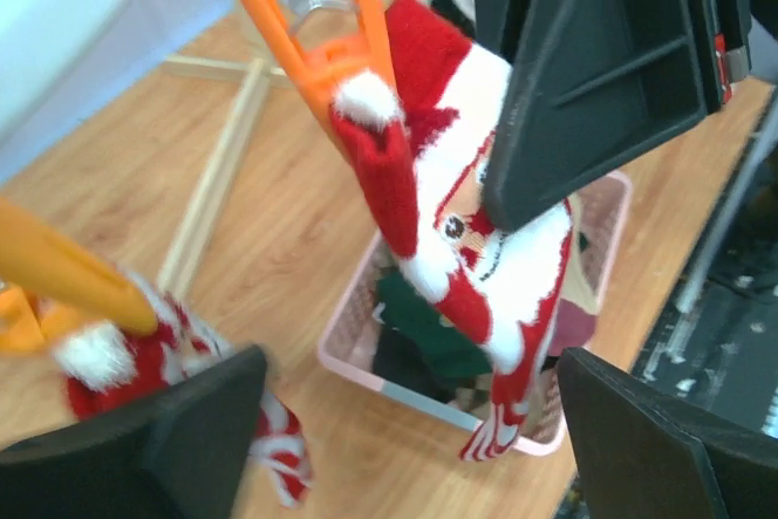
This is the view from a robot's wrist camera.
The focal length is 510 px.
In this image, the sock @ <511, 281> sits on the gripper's right.
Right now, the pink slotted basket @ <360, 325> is 34.5 centimetres from the gripper tips.
